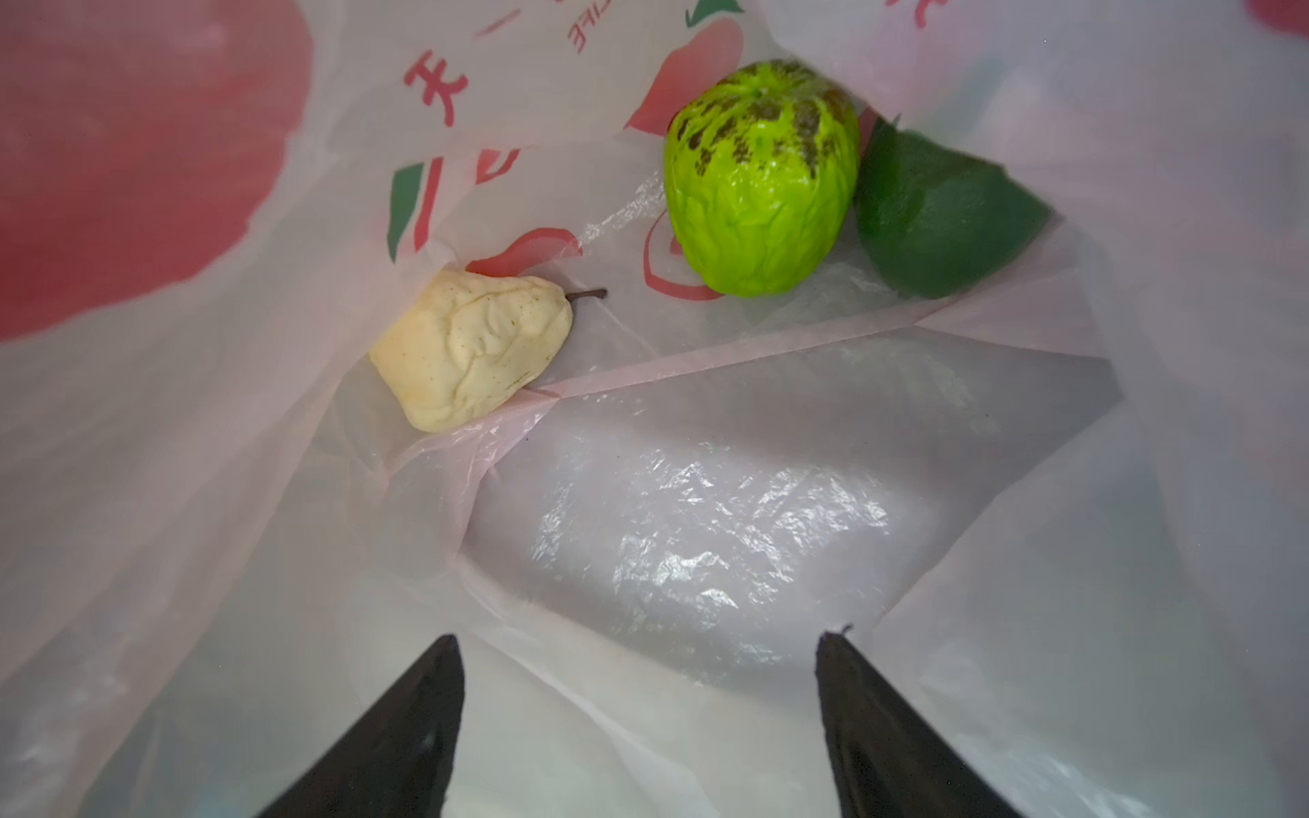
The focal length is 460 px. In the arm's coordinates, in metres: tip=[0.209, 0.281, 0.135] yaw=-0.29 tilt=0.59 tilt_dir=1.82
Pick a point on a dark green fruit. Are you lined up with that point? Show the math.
Dark green fruit: pixel (935, 220)
Going straight down, the gripper lands at: (722, 523)
Gap right in the image ~ 0.074 m
Gap up in the image ~ 0.105 m
Image right, in the arm's axes = (cos(yaw), sin(yaw)) = (cos(-0.29), sin(-0.29)) = (0.958, -0.286)
Image up, in the arm's axes = (-sin(yaw), cos(yaw)) = (0.286, 0.958)
Move = gap right * image right + gap up * image up = 0.074 * (0.958, -0.286) + 0.105 * (0.286, 0.958) = (0.101, 0.079) m
New position = tip + move = (0.209, 0.281) + (0.101, 0.079) = (0.310, 0.360) m
Length of the move = sqrt(0.101**2 + 0.079**2) = 0.128 m
Lined up (within 0.02 m)? 0.128 >= 0.02, so no
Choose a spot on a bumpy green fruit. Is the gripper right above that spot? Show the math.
Bumpy green fruit: pixel (761, 178)
Going straight down, the gripper lands at: (722, 523)
Gap right in the image ~ 0.022 m
Gap up in the image ~ 0.114 m
Image right, in the arm's axes = (cos(yaw), sin(yaw)) = (cos(-0.29), sin(-0.29)) = (0.958, -0.286)
Image up, in the arm's axes = (-sin(yaw), cos(yaw)) = (0.286, 0.958)
Move = gap right * image right + gap up * image up = 0.022 * (0.958, -0.286) + 0.114 * (0.286, 0.958) = (0.054, 0.103) m
New position = tip + move = (0.209, 0.281) + (0.054, 0.103) = (0.263, 0.384) m
Length of the move = sqrt(0.054**2 + 0.103**2) = 0.116 m
Lined up (within 0.02 m)? 0.116 >= 0.02, so no
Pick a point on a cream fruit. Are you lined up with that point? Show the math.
Cream fruit: pixel (471, 346)
Going straight down, the gripper lands at: (722, 523)
Gap right in the image ~ -0.099 m
Gap up in the image ~ 0.074 m
Image right, in the arm's axes = (cos(yaw), sin(yaw)) = (cos(-0.29), sin(-0.29)) = (0.958, -0.286)
Image up, in the arm's axes = (-sin(yaw), cos(yaw)) = (0.286, 0.958)
Move = gap right * image right + gap up * image up = -0.099 * (0.958, -0.286) + 0.074 * (0.286, 0.958) = (-0.074, 0.099) m
New position = tip + move = (0.209, 0.281) + (-0.074, 0.099) = (0.135, 0.380) m
Length of the move = sqrt((-0.074)**2 + 0.099**2) = 0.124 m
Lined up (within 0.02 m)? 0.124 >= 0.02, so no
